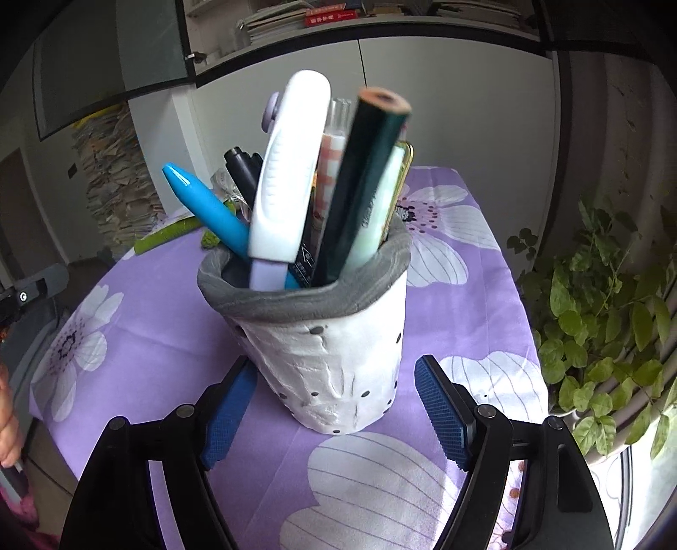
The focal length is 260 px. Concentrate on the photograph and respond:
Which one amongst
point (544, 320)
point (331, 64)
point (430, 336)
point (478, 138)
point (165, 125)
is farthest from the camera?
point (165, 125)

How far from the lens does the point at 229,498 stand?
97 millimetres

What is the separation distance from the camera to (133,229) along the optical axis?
40.90 inches

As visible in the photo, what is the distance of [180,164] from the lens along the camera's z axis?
0.656 meters

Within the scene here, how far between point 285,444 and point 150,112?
3.113 ft

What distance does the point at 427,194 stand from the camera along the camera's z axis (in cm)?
32.2

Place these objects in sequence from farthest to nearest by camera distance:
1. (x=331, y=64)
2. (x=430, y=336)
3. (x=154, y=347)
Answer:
1. (x=331, y=64)
2. (x=154, y=347)
3. (x=430, y=336)

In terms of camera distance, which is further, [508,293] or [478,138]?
[478,138]

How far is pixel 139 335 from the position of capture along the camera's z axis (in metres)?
0.203

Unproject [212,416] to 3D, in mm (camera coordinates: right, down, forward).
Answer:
(-39, 40, 68)

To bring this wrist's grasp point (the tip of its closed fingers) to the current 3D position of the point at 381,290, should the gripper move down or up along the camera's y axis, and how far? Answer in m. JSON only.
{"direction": "up", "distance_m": 0.036}

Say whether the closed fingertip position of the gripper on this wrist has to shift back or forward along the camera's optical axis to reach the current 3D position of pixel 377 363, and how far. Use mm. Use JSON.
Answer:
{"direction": "back", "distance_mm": 40}

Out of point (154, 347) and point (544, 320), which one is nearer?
point (154, 347)

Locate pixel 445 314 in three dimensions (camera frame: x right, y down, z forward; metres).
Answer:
(0.077, 0.018, 0.173)

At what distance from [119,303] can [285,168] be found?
0.330 metres

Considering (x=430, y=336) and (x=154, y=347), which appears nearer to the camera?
(x=430, y=336)

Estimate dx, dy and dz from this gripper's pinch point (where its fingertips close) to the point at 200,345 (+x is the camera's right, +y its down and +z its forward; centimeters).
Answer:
(-10.9, 0.8, 5.5)

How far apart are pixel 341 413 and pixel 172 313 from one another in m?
0.202

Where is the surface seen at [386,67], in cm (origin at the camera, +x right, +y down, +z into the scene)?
(11.8, -52.8, 44.6)

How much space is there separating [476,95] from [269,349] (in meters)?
0.707

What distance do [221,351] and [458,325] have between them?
6.68 inches

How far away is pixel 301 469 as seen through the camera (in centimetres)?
11.0

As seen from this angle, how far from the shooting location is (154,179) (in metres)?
0.707

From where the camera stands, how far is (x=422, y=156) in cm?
58.8

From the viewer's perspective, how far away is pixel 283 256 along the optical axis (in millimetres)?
71

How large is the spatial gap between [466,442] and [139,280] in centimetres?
38.2

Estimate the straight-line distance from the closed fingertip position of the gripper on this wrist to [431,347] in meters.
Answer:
0.064
